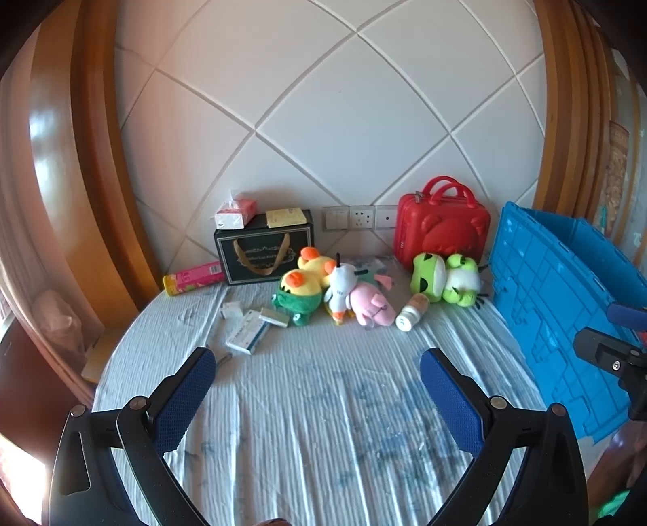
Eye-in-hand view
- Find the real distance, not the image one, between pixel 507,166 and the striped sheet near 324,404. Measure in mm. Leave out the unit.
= 987
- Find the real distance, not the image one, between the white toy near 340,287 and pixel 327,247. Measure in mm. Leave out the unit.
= 293
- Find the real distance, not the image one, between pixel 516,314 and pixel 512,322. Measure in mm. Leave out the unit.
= 78
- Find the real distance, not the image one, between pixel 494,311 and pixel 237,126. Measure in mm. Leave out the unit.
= 915
